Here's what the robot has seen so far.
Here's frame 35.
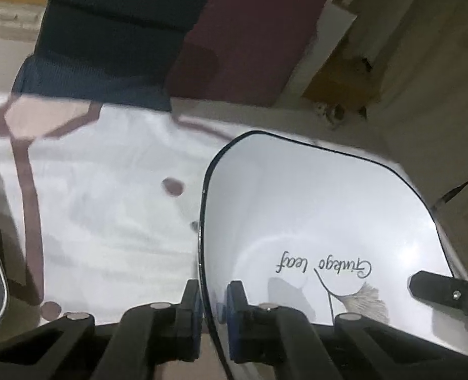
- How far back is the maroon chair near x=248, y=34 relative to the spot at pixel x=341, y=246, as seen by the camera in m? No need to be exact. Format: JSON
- {"estimate_m": 1.5}
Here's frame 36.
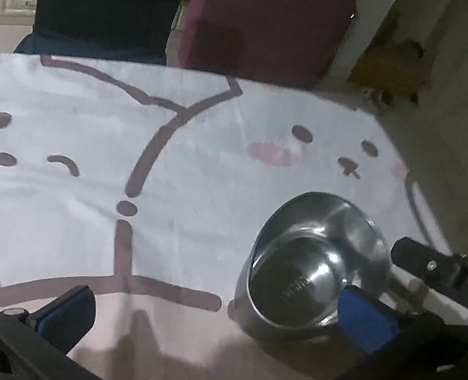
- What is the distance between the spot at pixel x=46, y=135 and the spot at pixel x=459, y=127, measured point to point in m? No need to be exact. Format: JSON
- {"estimate_m": 2.6}
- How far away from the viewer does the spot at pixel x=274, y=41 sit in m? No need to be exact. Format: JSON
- {"estimate_m": 1.7}
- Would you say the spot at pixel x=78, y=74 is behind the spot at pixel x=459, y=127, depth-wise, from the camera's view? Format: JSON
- {"estimate": false}
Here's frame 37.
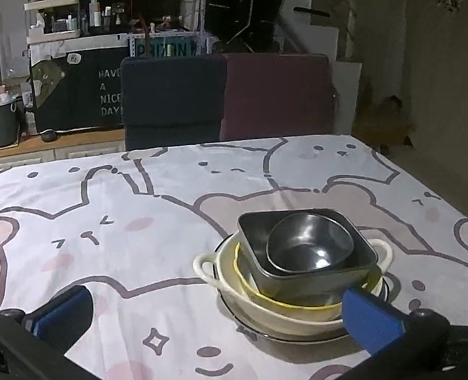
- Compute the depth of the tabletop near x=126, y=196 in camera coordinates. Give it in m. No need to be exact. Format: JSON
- {"estimate_m": 0.6}
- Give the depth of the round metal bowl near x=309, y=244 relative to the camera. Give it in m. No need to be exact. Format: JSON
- {"estimate_m": 0.4}
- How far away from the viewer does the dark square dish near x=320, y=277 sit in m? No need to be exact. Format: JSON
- {"estimate_m": 0.3}
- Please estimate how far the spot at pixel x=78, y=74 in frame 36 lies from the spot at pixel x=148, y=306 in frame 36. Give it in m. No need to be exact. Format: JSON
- {"estimate_m": 0.2}
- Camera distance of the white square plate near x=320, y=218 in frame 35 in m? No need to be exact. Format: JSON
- {"estimate_m": 0.2}
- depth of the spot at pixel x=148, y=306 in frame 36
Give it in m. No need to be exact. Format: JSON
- {"estimate_m": 0.2}
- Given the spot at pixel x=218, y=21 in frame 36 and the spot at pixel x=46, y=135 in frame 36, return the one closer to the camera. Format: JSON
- {"estimate": "spot at pixel x=46, y=135 in frame 36"}
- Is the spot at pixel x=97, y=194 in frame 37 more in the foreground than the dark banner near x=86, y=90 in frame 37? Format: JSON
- {"estimate": true}
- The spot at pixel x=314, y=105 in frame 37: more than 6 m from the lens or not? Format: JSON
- {"estimate": false}
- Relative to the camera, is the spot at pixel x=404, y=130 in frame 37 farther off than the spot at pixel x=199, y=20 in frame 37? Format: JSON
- {"estimate": true}
